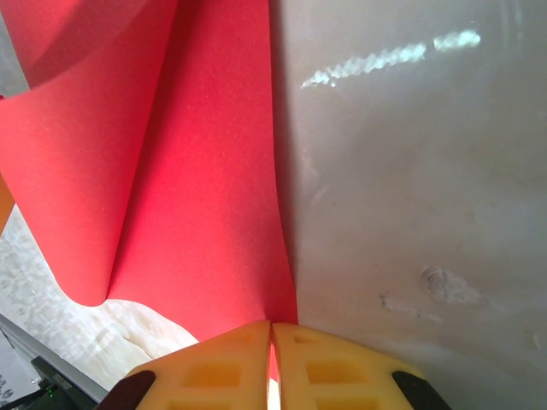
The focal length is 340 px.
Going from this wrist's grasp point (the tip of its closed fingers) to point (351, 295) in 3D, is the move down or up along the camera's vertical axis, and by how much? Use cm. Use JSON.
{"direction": "up", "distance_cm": 1.7}

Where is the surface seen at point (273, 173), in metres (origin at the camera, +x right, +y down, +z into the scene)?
(0.000, -0.007, 0.067)

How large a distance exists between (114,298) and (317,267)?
11.6 centimetres

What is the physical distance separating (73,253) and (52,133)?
5.4 centimetres

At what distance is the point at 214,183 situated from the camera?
0.078 meters

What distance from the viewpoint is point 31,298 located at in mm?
284

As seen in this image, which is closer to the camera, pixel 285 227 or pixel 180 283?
pixel 285 227

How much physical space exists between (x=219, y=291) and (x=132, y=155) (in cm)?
4.4

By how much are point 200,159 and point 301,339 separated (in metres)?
0.047

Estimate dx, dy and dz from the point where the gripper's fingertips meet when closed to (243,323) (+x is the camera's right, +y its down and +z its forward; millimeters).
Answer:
(-10, -2, 5)

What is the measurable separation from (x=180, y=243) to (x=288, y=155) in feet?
0.164

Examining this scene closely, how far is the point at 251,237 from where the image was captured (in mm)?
79

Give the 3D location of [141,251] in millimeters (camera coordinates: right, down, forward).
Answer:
(-45, 15, 114)

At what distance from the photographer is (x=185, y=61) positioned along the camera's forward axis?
66mm

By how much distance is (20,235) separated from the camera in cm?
21.0

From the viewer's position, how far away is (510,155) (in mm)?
43

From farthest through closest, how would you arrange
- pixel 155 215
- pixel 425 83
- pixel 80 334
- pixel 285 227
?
pixel 80 334
pixel 155 215
pixel 285 227
pixel 425 83

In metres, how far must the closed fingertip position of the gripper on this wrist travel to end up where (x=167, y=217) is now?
0.045

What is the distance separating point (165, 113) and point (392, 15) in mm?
52

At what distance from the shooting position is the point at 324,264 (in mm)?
69

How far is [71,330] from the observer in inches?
9.72

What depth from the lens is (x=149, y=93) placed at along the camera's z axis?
2.94 inches

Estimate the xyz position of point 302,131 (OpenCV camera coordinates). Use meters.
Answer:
(0.005, -0.013, 0.059)

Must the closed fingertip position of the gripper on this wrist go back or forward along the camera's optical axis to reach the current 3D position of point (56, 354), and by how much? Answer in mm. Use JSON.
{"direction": "forward", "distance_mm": 264}

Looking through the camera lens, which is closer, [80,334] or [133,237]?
[133,237]

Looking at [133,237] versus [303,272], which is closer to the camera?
[303,272]

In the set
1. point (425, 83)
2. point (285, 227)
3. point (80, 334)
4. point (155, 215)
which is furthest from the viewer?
point (80, 334)
